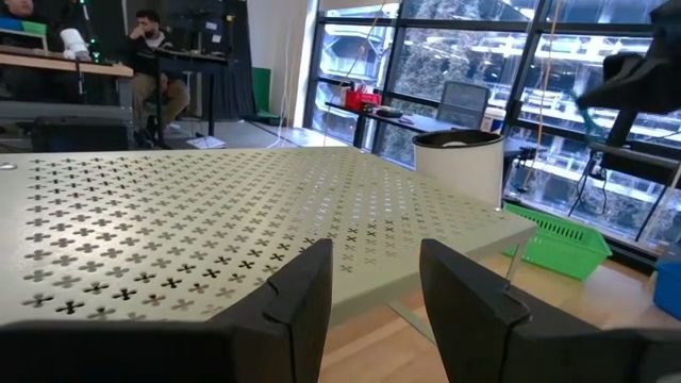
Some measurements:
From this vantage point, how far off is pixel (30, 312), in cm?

Somewhere near 11.6 centimetres.

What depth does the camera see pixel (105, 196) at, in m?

I'd estimate 0.188 metres.

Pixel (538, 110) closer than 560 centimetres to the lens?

Yes.

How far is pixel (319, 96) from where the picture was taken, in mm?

I'd estimate 4852 millimetres.

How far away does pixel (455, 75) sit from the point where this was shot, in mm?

Depth: 3496 millimetres.

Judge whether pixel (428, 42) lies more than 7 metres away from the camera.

No.

